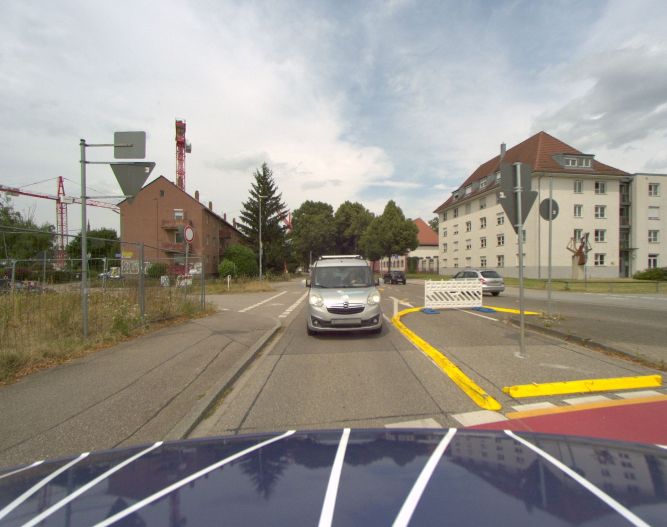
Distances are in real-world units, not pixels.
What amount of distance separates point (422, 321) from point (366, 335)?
3106mm

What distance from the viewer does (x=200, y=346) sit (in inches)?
254

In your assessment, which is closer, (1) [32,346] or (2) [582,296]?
(1) [32,346]

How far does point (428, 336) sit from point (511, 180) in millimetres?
3852

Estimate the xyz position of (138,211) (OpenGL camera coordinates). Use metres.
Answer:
(-23.51, 6.24, -39.30)

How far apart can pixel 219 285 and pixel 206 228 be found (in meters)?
18.2

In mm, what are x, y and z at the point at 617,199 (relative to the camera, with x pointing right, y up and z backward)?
(32156, 7230, -34137)

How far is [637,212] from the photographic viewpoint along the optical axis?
34.5 m

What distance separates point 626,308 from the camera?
1196 cm

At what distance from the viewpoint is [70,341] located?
218 inches

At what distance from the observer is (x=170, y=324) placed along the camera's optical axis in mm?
8370

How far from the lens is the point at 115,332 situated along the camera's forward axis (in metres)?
6.34

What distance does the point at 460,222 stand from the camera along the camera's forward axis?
48896 mm

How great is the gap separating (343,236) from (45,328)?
66.2 metres

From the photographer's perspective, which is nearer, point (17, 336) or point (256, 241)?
point (17, 336)

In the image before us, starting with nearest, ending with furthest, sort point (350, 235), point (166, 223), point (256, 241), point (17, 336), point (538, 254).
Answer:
point (17, 336) < point (538, 254) < point (166, 223) < point (256, 241) < point (350, 235)

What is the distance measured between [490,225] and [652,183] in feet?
57.8

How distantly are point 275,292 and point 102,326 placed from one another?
1672cm

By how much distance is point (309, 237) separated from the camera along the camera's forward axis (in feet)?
206

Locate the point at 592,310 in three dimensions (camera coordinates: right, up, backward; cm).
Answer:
(989, -178, -1142)

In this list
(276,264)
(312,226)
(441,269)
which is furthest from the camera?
(312,226)

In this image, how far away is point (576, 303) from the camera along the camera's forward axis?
13.8m

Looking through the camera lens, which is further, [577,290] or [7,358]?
[577,290]
